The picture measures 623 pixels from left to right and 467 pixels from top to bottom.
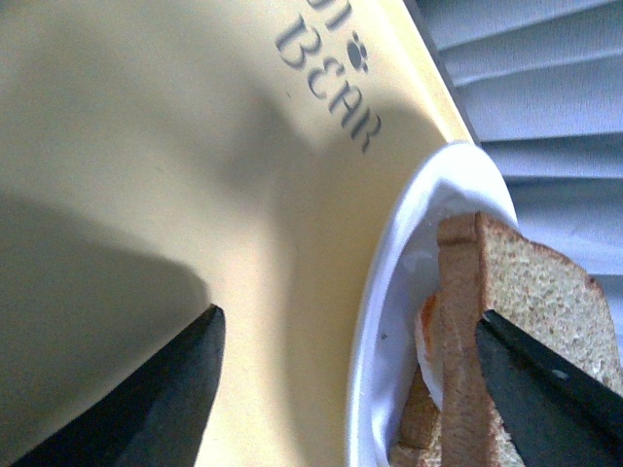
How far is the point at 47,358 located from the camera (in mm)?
76

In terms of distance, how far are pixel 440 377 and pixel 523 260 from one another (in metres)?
0.057

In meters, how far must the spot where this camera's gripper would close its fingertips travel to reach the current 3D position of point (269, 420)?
0.042

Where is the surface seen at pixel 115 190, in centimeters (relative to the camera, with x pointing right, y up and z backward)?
(-4.4, 1.1, -8.6)

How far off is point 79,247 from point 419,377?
15.0 cm

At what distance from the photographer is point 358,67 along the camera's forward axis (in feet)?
0.524

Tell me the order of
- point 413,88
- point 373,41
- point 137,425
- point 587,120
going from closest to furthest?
point 137,425 < point 373,41 < point 413,88 < point 587,120

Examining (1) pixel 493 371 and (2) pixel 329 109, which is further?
(2) pixel 329 109

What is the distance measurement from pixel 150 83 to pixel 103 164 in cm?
2.4

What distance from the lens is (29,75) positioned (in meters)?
0.072

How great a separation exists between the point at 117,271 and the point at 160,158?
0.029 m

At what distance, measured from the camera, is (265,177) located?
4.70 inches

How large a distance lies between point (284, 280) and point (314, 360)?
0.030m

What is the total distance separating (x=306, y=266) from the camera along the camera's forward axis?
131 mm

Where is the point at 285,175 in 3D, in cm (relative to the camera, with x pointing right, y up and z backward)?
(-0.8, 2.1, -12.6)

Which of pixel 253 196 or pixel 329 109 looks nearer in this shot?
pixel 253 196

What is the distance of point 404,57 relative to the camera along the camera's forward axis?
19.0cm

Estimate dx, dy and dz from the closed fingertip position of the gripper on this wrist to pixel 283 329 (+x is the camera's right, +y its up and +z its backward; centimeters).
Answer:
(-1.8, -0.7, -2.1)

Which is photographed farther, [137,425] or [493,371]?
[493,371]

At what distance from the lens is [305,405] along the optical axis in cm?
12.7

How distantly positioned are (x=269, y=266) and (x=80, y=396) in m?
0.058

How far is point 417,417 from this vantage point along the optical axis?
0.543 ft

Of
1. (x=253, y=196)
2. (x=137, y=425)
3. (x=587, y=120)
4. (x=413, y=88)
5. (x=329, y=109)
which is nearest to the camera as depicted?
(x=137, y=425)

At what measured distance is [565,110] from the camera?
235 mm

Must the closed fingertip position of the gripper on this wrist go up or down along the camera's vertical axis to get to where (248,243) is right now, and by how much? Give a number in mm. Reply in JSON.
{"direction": "up", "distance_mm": 20}

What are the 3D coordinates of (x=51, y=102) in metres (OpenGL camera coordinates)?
(-0.051, 0.027, -0.075)

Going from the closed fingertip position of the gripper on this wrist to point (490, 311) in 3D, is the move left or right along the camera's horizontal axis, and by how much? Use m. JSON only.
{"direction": "right", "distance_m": 0.038}
